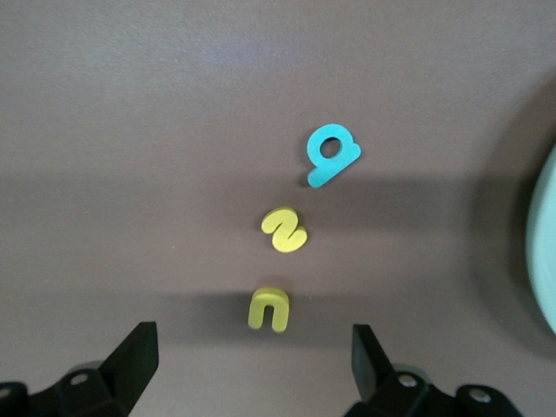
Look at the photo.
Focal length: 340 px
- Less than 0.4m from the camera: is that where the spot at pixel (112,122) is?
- Yes
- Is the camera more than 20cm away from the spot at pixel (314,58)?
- No
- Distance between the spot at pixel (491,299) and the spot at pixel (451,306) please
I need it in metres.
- 0.024m or so.
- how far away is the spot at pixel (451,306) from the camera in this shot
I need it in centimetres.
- Close to 20.1cm.
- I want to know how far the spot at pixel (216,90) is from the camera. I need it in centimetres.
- 17.5cm.
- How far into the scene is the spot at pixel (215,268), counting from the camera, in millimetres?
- That's 200mm.
